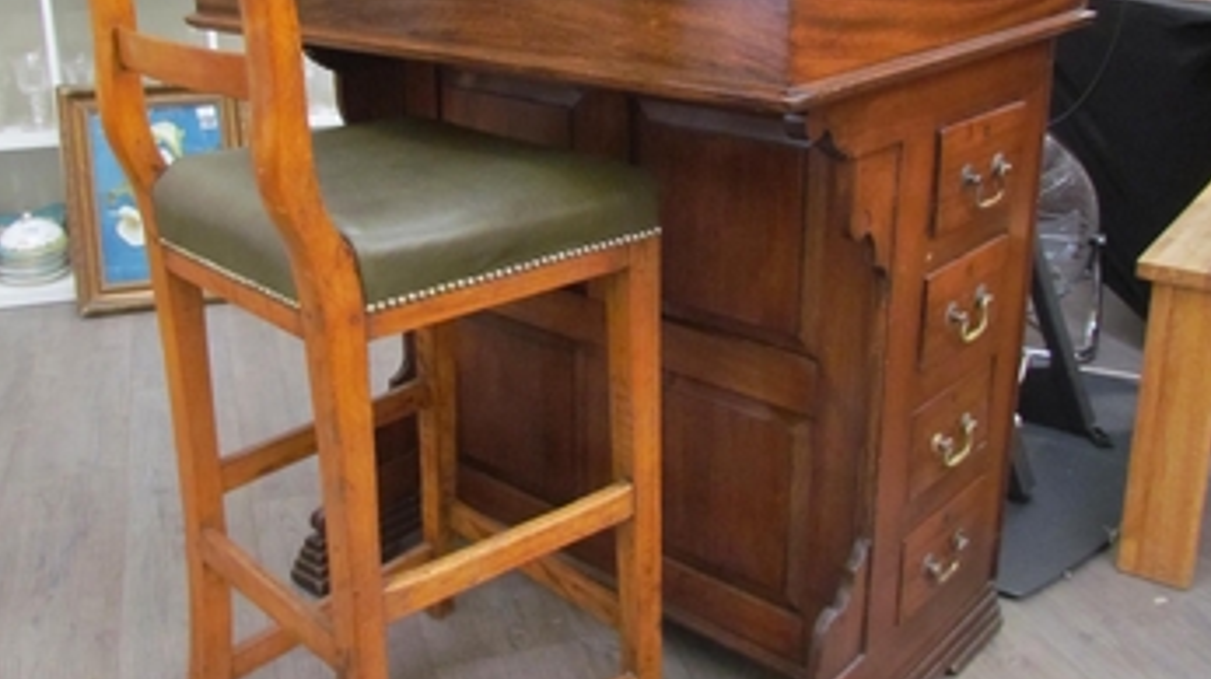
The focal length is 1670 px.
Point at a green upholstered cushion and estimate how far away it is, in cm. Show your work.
Location: (411, 208)
Edges: (159, 215), (652, 201)
Apparent span = sqrt((652 - 159)^2 + (215 - 201)^2) = 493 px
Physical span: about 47.3 cm
Distance from the camera = focal length * physical span / apparent span = 1670 * 47.3 / 493 = 160.2 cm
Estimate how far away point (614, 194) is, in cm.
164.8
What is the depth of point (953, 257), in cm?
178.2
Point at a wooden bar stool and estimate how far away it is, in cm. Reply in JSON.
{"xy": [348, 295], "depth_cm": 149.5}
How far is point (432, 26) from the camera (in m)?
1.65
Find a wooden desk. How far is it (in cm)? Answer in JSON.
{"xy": [775, 169], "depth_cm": 175.5}
